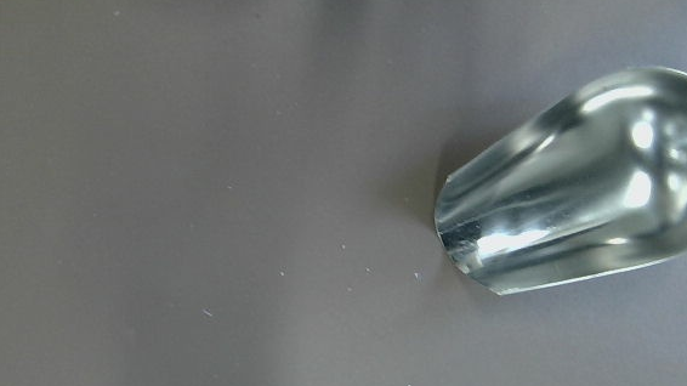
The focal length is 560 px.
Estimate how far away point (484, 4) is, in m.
0.310
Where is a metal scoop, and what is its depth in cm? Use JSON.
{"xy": [597, 188], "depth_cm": 28.8}
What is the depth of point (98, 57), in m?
0.310
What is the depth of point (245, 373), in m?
0.313
